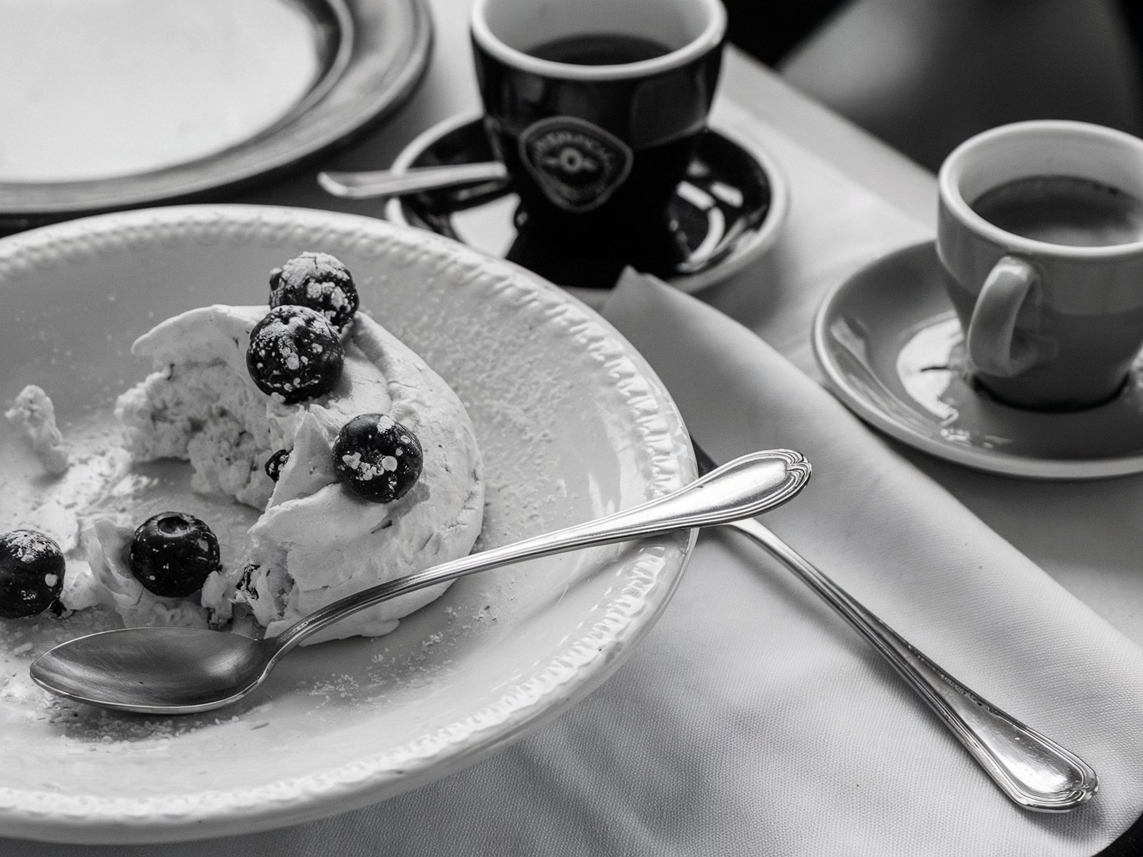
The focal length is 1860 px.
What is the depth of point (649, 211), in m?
0.468
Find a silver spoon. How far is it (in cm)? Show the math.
Position in the image: (248, 660)
Opposite edges: (48, 689), (809, 466)
Size in the image = sqrt((809 - 48)^2 + (689 - 466)^2) = 793 px
True size ≈ 14.6 cm
Depth = focal length * true size / size in the image = 1860 * 14.6 / 793 = 34.2 cm
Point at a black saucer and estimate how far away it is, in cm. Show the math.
Position in the image: (680, 254)
Opposite edges: (388, 203), (780, 223)
Size in the image = sqrt((780 - 388)^2 + (223 - 203)^2) = 393 px
True size ≈ 10.2 cm
Depth = focal length * true size / size in the image = 1860 * 10.2 / 393 = 48.3 cm
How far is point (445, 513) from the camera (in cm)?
36.4
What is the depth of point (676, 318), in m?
0.431
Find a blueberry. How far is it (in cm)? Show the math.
Position in the image: (294, 354)
Opposite edges: (260, 321), (331, 390)
Size in the image = sqrt((331 - 260)^2 + (390 - 321)^2) = 99 px
True size ≈ 1.9 cm
Depth = focal length * true size / size in the image = 1860 * 1.9 / 99 = 35.7 cm
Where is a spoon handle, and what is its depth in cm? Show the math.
Position in the image: (638, 523)
Opposite edges: (277, 637), (807, 468)
Size in the image = sqrt((807 - 277)^2 + (637 - 468)^2) = 556 px
True size ≈ 10.4 cm
Depth = focal length * true size / size in the image = 1860 * 10.4 / 556 = 34.8 cm
